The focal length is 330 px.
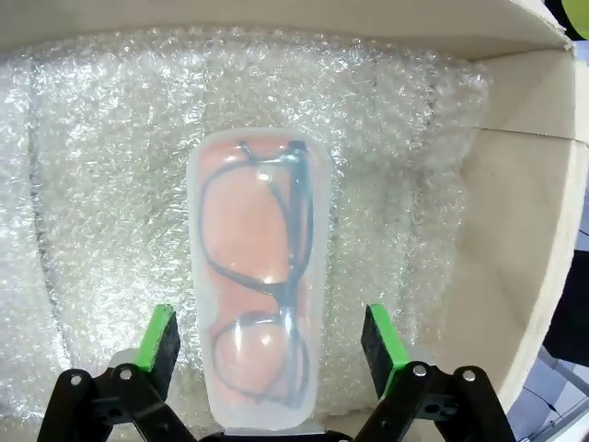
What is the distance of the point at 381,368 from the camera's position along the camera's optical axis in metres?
0.108

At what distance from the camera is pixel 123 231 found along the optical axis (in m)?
0.146

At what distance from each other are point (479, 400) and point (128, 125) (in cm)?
17.0

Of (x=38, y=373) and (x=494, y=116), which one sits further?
(x=38, y=373)

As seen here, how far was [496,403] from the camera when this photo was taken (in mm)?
72

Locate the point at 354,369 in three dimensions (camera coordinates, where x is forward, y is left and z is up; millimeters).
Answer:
(190, -37, -88)

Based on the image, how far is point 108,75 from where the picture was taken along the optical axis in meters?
0.123

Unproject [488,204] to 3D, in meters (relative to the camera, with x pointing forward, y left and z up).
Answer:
(0.134, -0.088, 0.010)

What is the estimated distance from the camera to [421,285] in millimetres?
165

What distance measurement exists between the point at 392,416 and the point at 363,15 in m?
0.133

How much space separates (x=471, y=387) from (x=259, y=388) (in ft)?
0.391

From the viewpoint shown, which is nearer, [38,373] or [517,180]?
[517,180]

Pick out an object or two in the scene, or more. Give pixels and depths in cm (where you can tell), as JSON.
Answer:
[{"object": "pale pink glasses case", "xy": [260, 322]}, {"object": "bubble wrap", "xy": [110, 184], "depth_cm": 13.9}]

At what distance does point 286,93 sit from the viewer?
0.448ft

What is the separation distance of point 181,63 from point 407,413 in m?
0.153

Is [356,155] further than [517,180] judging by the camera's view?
Yes

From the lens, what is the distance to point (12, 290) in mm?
138

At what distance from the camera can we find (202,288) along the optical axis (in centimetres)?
14.9
